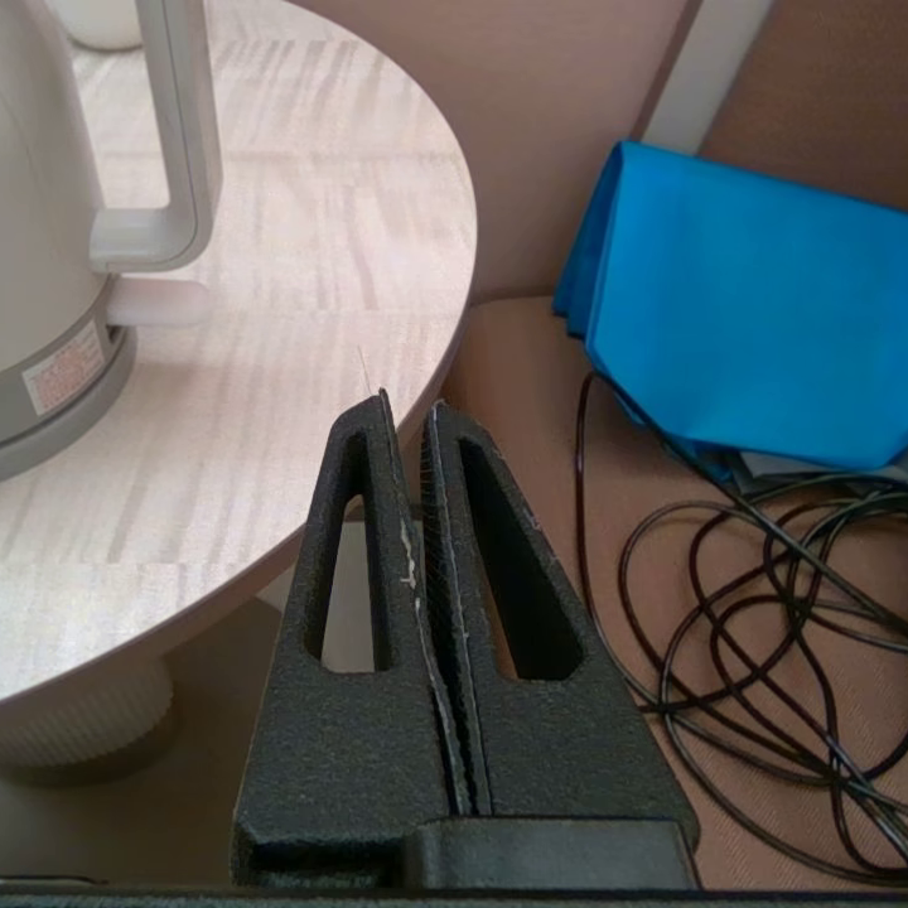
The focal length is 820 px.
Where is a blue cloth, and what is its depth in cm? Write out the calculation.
Position in the image: (749, 288)
Edge pixels: (719, 444), (786, 183)
Apparent size = √((786 − 719)² + (444 − 183)²) = 269 px
Real size ≈ 23.1 cm
Depth = focal length × real size / apparent size = 820 × 23.1 / 269 = 70.4 cm
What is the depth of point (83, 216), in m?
0.27
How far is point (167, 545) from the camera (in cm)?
28.8
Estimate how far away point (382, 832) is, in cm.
6.8
